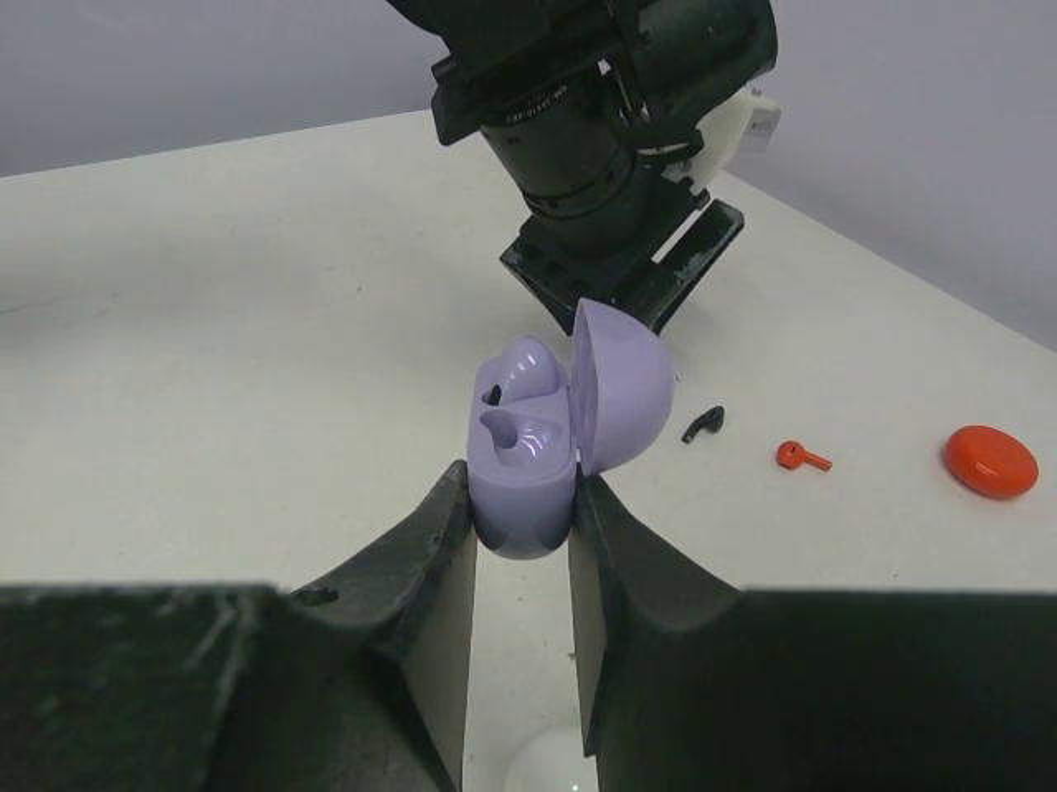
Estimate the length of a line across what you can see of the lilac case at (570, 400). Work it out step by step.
Real size ≈ 4.7 cm
Edge pixels: (473, 509), (639, 323)
Size in pixels = √((639 − 473)² + (509 − 323)²) = 249 px
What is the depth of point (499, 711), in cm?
26.6
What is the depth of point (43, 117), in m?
0.596
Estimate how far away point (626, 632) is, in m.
0.065
